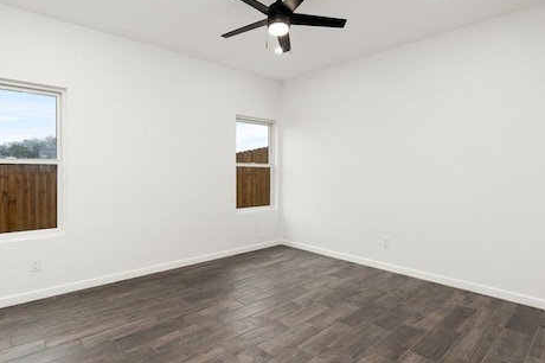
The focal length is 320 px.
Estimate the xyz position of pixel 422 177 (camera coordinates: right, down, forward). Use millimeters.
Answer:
(1739, -55, 3880)

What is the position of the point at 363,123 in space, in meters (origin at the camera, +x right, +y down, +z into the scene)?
(1.21, -0.78, 4.42)

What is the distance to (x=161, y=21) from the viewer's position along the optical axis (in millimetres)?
3214

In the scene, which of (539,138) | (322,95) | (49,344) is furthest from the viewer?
(322,95)

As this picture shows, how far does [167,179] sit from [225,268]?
4.44 feet

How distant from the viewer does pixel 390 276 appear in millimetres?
3949

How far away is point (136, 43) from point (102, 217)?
2057 millimetres

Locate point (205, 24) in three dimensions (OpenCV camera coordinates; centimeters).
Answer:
(-71, -164, 328)

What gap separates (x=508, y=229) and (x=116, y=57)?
4.47m

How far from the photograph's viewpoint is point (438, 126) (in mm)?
3726

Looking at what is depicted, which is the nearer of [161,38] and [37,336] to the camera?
[37,336]

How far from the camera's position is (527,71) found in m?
3.13

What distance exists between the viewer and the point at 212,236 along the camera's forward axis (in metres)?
4.54

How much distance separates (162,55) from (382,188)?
128 inches

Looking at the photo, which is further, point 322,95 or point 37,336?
point 322,95

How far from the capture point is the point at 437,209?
377cm

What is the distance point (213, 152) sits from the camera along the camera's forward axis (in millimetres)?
4533

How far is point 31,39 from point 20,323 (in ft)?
8.43

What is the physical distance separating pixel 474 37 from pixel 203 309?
151 inches

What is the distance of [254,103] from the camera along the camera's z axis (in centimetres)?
505

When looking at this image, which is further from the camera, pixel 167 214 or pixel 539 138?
pixel 167 214

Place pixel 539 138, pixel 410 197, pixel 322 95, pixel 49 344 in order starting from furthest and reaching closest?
pixel 322 95, pixel 410 197, pixel 539 138, pixel 49 344

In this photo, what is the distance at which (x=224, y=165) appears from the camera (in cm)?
468
